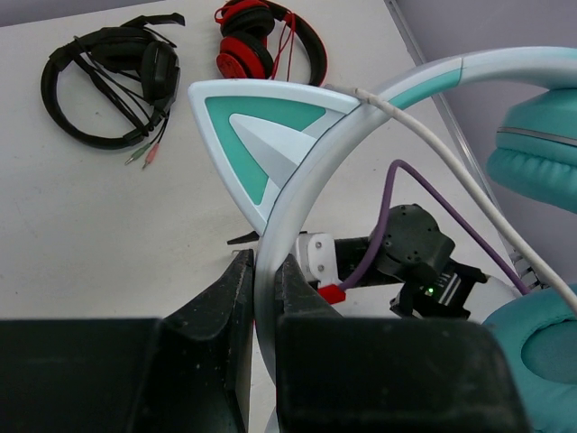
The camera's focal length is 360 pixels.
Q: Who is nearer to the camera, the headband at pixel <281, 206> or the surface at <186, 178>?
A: The headband at pixel <281, 206>.
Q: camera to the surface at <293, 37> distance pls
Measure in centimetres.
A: 64.0 cm.
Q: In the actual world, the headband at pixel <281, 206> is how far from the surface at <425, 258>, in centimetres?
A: 23.9 cm.
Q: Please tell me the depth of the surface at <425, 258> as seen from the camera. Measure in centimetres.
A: 31.6 cm.
